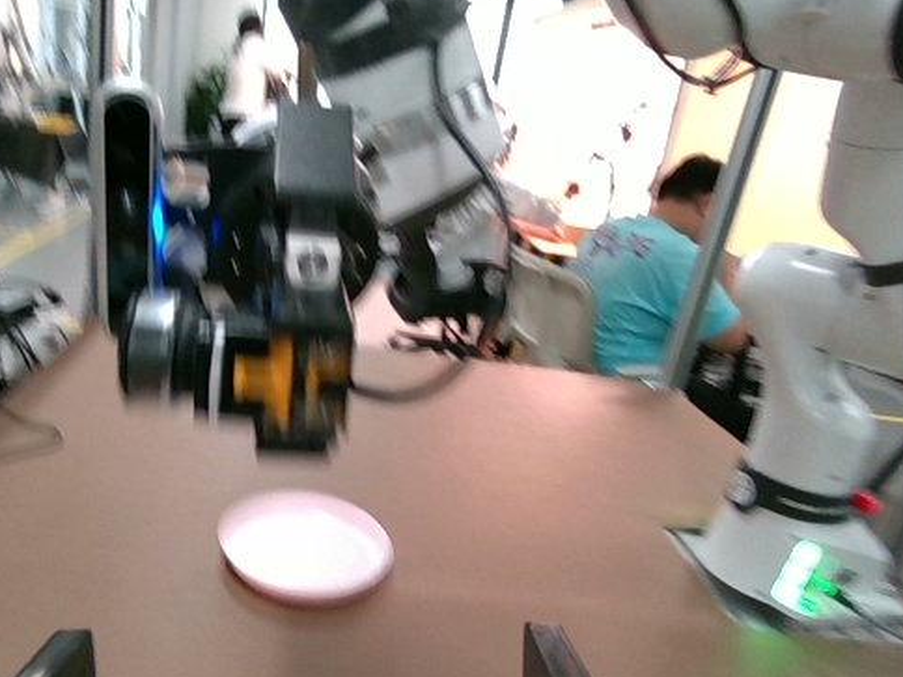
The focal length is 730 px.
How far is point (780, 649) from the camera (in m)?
0.763
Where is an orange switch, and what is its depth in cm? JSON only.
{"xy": [247, 375], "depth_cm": 34.7}
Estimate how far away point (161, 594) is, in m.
0.710
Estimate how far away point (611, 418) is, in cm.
133.1
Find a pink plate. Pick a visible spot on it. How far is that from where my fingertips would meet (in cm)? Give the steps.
Where the fingertips would meet: pixel (313, 639), depth ≈ 16.4 cm
Pink plate: pixel (306, 547), depth ≈ 79.4 cm
Forward = object depth - fingertip depth = 79.4 - 16.4 = 63.0 cm
Right of the fingertips ≈ -4.6 cm
Down from the fingertips ≈ 13.7 cm
Straight-line distance = √(forward² + right² + down²) = √(63.0² + (-4.6)² + 13.7²) = 64.6 cm
